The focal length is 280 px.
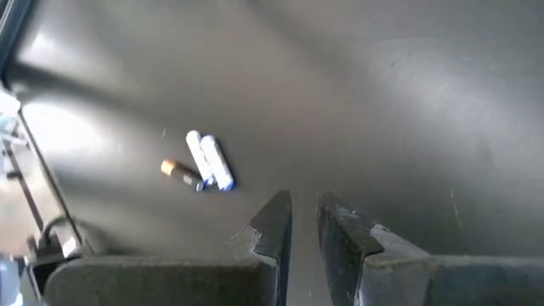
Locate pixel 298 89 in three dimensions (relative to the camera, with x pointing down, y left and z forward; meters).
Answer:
(-0.044, -0.015, 0.189)

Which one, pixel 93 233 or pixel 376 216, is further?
pixel 93 233

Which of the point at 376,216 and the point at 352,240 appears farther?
the point at 376,216

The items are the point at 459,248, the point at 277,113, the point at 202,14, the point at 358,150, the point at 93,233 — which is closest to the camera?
the point at 459,248

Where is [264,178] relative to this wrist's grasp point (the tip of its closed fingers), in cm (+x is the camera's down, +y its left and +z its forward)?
(-0.1, 1.9, 8.5)

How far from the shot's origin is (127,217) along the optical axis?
262mm

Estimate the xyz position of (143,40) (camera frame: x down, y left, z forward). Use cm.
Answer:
(-11.5, 13.5, 27.9)

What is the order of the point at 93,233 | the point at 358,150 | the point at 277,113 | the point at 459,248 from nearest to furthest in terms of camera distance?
the point at 459,248 → the point at 358,150 → the point at 277,113 → the point at 93,233

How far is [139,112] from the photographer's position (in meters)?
0.268

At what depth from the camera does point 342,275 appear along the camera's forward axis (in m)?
0.077

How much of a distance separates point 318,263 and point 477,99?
12.6 cm

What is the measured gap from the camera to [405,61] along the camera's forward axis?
16.0 cm

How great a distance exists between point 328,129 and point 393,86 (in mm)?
45

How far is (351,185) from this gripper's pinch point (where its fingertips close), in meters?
0.067

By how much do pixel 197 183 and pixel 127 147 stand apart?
4.31 inches

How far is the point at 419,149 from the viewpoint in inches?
5.95

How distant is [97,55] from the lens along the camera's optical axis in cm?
31.7

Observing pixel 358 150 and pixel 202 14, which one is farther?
pixel 202 14

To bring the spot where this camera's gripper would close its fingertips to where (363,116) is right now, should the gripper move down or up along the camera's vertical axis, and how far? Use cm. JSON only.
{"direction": "up", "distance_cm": 4.2}

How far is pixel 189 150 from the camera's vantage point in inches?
9.10

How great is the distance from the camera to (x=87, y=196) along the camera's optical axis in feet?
0.975

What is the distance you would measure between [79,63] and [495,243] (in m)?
0.430

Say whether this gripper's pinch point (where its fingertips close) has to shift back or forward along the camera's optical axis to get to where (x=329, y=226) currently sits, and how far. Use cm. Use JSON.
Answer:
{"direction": "back", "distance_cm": 2.3}

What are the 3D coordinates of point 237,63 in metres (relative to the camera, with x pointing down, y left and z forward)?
(-0.071, 0.031, 0.217)

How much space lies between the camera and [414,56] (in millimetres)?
157

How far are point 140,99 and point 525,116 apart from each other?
29.0 centimetres

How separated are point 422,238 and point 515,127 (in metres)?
0.071
